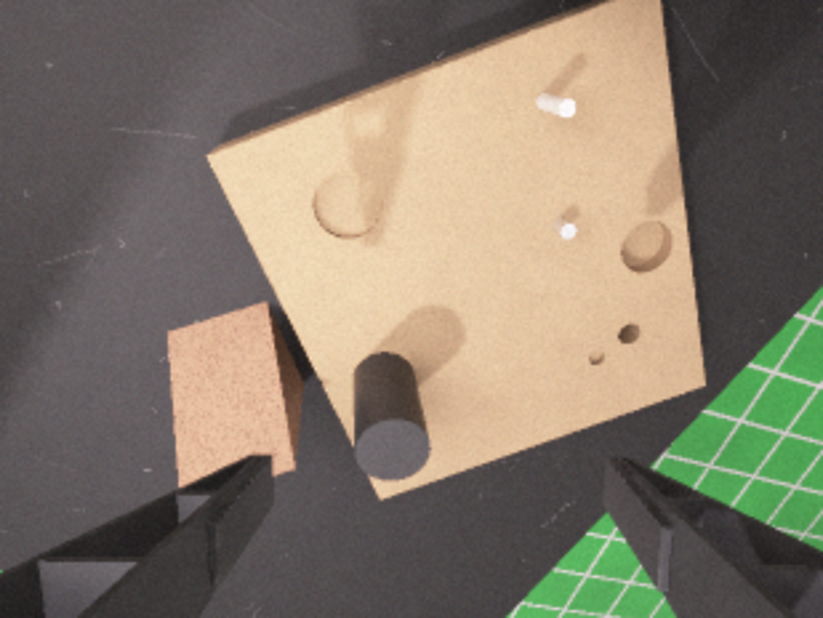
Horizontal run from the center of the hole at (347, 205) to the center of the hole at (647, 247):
11.9 centimetres
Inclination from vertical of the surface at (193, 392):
35 degrees
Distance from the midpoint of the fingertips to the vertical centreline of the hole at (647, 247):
10.2 centimetres
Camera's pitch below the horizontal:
66 degrees
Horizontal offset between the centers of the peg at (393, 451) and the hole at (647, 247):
11.9 centimetres
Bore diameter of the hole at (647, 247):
2.1 centimetres
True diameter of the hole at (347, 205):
2.5 centimetres
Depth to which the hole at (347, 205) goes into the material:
0.4 centimetres
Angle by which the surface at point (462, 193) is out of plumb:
90 degrees
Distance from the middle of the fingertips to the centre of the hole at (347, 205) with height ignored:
5.2 centimetres
